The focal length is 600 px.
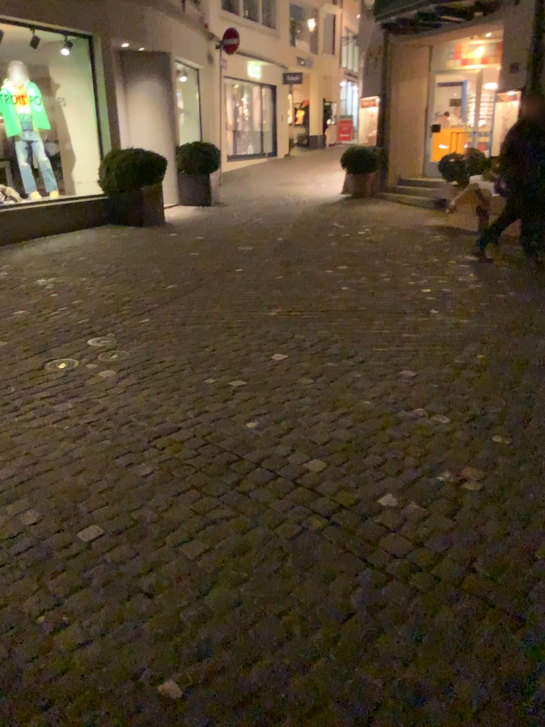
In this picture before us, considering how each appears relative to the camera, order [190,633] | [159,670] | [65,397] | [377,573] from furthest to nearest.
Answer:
[65,397], [377,573], [190,633], [159,670]

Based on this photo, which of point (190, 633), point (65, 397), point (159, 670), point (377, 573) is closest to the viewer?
point (159, 670)

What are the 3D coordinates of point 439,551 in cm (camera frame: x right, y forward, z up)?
(58, 208, -68)

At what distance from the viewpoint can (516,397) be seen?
328cm

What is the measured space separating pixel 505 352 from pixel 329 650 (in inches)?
110

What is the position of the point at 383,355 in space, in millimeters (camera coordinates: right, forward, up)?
(733, 3920, 3)

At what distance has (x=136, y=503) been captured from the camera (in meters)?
2.36

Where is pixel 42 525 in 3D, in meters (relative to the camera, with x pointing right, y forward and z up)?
(-0.85, 2.23, -0.63)

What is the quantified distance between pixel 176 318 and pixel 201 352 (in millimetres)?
850

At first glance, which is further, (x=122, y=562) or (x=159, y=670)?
(x=122, y=562)

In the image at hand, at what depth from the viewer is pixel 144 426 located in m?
2.99

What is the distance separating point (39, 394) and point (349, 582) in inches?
86.4

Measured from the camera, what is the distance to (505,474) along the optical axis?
255 centimetres

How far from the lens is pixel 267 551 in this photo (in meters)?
2.08

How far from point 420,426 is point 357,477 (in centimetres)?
60

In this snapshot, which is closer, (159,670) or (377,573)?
(159,670)

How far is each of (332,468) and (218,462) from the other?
50 cm

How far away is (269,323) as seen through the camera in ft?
15.0

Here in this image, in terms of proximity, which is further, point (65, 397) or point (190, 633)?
point (65, 397)

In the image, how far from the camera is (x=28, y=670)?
1.61 metres

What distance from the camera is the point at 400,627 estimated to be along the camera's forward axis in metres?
1.75

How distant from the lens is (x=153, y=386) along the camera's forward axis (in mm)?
3469

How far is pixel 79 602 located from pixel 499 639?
4.11ft
